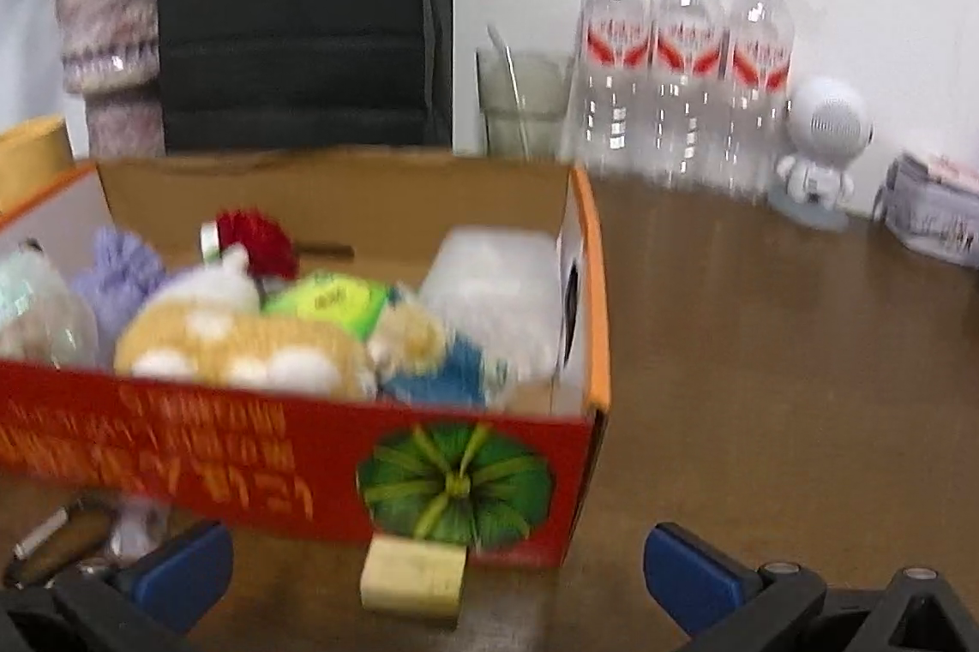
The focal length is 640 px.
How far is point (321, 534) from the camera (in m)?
0.214
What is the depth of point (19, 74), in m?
0.648
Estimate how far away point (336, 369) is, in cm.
22.2
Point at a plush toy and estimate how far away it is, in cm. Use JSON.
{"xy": [203, 328], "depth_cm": 22.6}
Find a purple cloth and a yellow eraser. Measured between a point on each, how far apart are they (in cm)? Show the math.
Purple cloth: at (127, 274), depth: about 29.6 cm
Yellow eraser: at (407, 576), depth: about 19.5 cm
Gap across the image: about 19.0 cm
Depth gap = 29.6 - 19.5 = 10.1 cm
Total distance = sqrt(gap across the image^2 + depth gap^2) = sqrt(19.0^2 + 10.1^2) = 21.5 cm
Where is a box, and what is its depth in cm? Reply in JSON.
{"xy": [274, 463], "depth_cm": 19.4}
